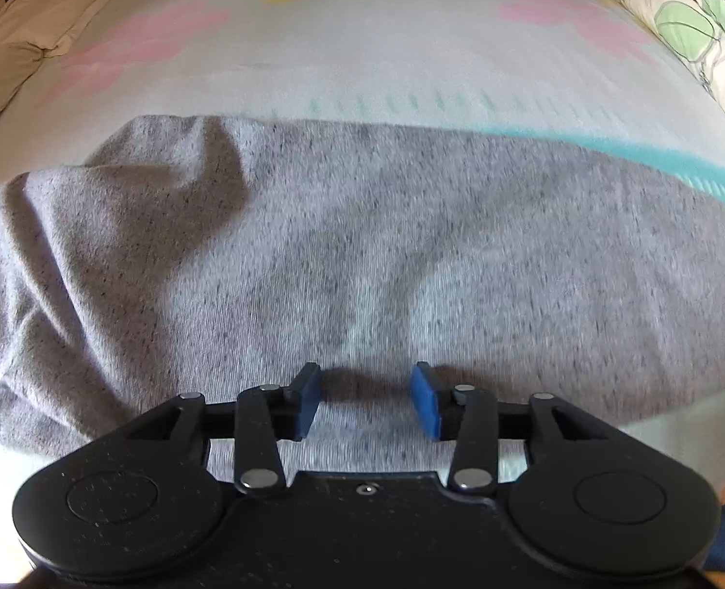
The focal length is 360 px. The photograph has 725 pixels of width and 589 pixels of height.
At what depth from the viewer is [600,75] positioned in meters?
0.261

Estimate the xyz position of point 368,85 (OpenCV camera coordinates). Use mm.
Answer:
(4, -159, 244)

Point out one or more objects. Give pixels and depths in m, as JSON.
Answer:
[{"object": "grey pants", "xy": [364, 243], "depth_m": 0.167}, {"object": "pale blanket", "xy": [364, 57], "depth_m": 0.262}]

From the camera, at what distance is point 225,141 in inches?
8.04

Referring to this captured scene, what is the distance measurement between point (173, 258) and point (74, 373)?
0.082m

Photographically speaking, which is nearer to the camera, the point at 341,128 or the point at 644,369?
the point at 644,369

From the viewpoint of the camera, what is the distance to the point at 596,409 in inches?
5.78

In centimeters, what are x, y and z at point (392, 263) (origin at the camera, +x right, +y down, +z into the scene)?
(1.3, -1.4, 16.3)

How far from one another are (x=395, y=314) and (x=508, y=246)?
0.236 feet

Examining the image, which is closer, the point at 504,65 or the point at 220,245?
the point at 220,245

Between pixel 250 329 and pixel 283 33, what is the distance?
313 mm

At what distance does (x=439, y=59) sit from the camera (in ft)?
0.848

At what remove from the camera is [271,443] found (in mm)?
72

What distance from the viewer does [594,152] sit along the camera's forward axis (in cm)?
21.0

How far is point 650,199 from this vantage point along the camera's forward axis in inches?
7.77

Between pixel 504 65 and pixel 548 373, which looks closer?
pixel 548 373

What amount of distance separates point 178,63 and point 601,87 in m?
0.424

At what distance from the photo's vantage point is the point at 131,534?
40mm
